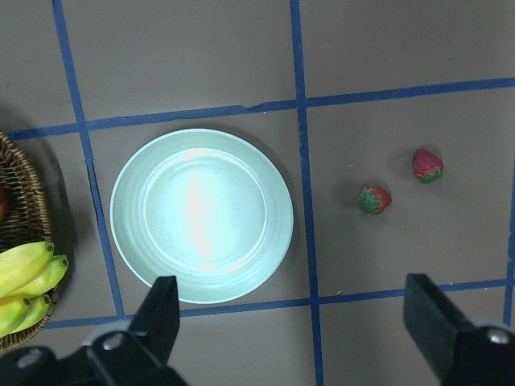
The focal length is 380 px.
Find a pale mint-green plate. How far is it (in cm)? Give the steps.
Position in the image: (201, 213)
Opposite edges: (118, 177), (285, 253)
Apparent size = sqrt((285 - 118)^2 + (253 - 177)^2) = 183 px
Physical size: about 19.7 cm
Distance from the camera = focal length * physical size / apparent size = 380 * 19.7 / 183 = 40.9 cm
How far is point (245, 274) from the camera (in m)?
0.434
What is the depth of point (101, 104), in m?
0.402
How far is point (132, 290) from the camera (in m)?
0.455
